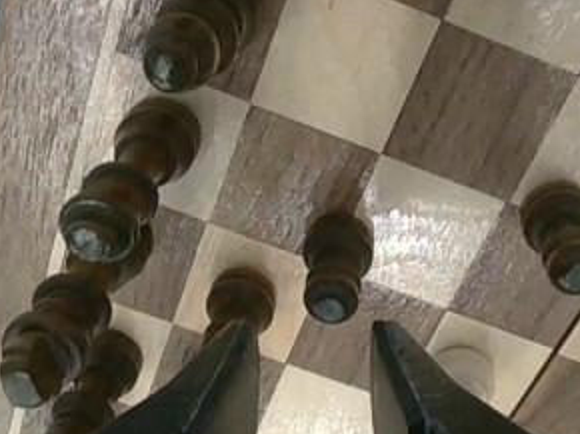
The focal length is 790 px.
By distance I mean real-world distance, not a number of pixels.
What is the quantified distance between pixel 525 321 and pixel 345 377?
1.83 inches

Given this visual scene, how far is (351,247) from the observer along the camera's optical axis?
0.167 meters

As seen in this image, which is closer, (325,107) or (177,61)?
(177,61)

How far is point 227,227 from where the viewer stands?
18.0cm

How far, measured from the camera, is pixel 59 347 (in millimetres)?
142

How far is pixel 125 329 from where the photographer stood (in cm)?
19.7

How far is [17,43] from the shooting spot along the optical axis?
0.545ft

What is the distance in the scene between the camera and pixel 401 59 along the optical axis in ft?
0.518

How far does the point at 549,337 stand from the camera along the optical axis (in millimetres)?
184

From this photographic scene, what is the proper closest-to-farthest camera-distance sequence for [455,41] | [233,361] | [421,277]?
[233,361], [455,41], [421,277]

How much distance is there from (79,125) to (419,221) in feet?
0.254

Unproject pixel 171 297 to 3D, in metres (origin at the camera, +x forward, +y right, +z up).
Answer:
(0.191, -0.029, -0.020)

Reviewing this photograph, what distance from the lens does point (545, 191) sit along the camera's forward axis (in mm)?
166

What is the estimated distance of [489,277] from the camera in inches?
7.01

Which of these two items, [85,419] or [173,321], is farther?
[173,321]

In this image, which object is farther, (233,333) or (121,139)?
(121,139)

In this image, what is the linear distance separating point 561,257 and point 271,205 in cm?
6.4

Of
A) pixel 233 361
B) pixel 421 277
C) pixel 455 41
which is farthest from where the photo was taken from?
pixel 421 277

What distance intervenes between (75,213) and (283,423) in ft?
0.320

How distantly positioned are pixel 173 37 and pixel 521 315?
10.7 centimetres

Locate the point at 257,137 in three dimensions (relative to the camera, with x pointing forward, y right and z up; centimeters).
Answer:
(16.9, -0.7, 1.7)

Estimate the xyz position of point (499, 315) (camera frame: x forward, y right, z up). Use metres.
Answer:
(0.182, 0.049, -0.023)

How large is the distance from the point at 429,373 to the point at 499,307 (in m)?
0.075
